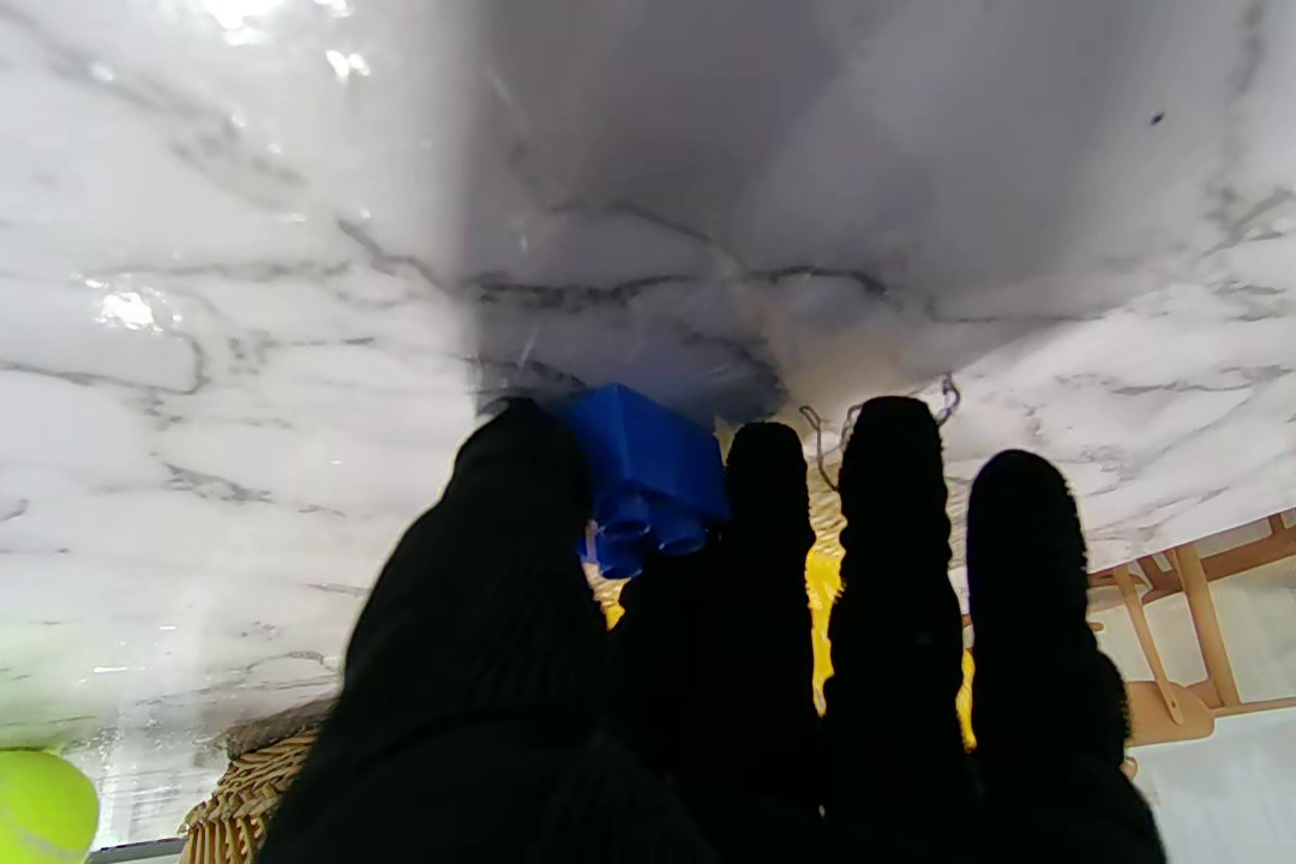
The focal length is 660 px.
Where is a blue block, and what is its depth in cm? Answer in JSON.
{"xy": [655, 457], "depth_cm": 11.0}
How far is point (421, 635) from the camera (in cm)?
6.3
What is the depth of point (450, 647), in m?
0.062
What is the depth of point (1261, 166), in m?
0.097
